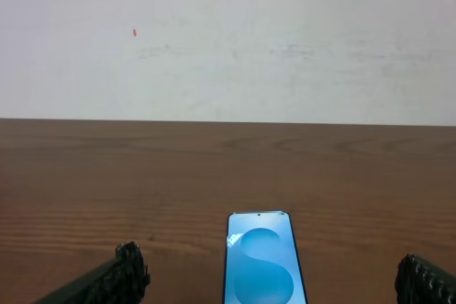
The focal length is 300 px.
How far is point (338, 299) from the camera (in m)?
0.276
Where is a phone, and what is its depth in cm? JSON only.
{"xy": [265, 301], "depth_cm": 25.9}
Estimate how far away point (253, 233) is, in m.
0.331
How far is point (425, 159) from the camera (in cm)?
51.7
